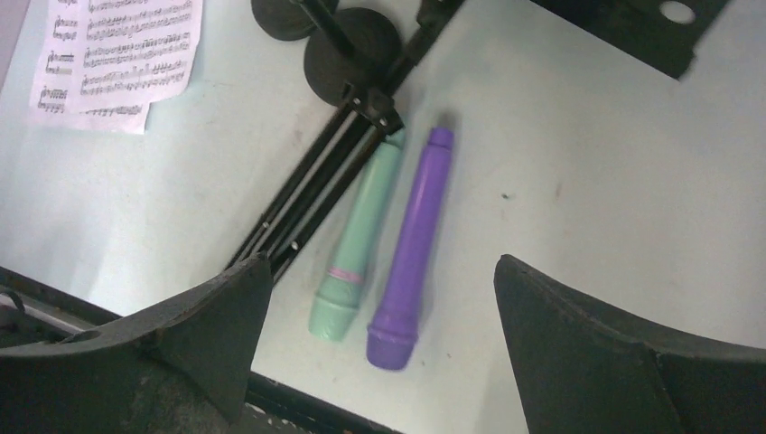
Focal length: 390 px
Which is closer to the manipulator's fingertips, the mint-green microphone at pixel [339, 294] or the short black round-based holder at pixel [331, 68]? Answer in a sentence.

My pick is the mint-green microphone.

